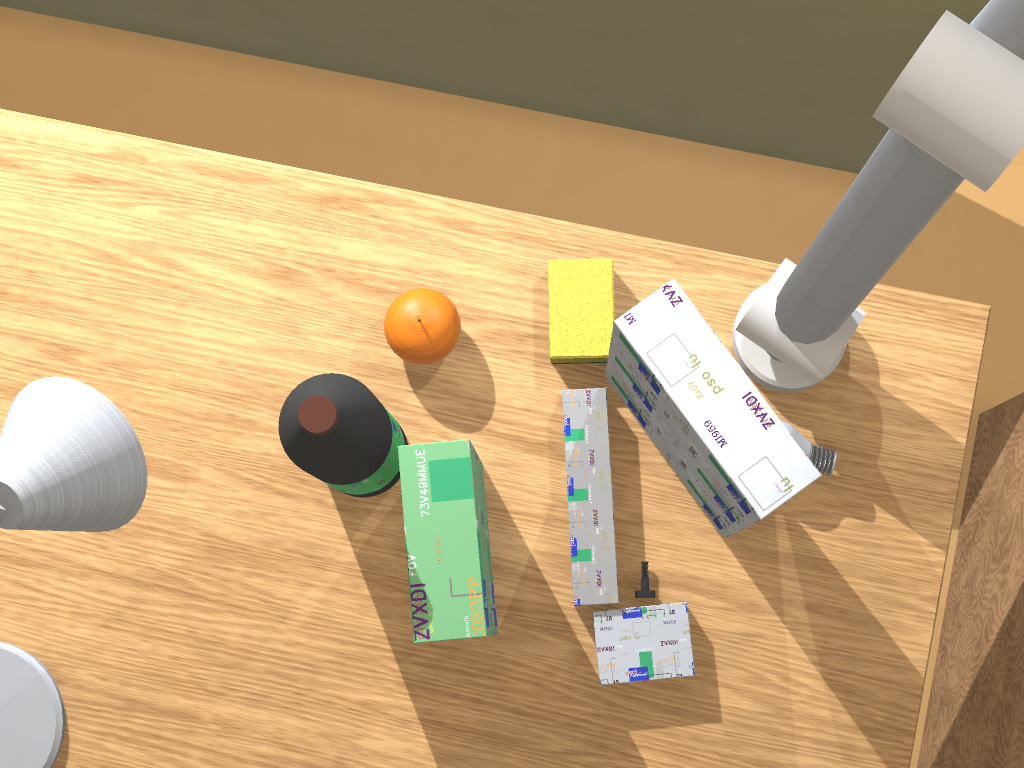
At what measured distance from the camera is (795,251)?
7.793 ft

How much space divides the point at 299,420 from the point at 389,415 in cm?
17.9

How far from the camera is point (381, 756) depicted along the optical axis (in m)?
1.609

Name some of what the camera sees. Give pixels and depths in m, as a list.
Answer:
- bolt (644, 584): 1.611 m
- sponge (580, 310): 1.624 m

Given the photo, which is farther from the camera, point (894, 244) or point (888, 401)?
point (888, 401)

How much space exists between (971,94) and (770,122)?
1.192 meters

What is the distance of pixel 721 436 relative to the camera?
133.2 centimetres

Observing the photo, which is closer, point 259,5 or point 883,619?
point 883,619

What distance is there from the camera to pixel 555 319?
63.91 inches

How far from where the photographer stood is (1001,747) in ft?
6.164

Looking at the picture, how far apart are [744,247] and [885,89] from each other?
0.404 metres

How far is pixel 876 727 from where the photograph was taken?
159.9cm

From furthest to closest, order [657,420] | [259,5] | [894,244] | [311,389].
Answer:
[259,5] → [657,420] → [311,389] → [894,244]

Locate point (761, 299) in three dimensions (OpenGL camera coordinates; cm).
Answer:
(22.3, 7.6, -152.2)

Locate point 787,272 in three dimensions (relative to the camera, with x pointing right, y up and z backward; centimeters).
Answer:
(24.8, 10.0, -153.0)

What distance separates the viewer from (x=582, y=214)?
239.2 centimetres

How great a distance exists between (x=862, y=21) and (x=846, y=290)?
0.565m

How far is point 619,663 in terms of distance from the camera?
158.6cm
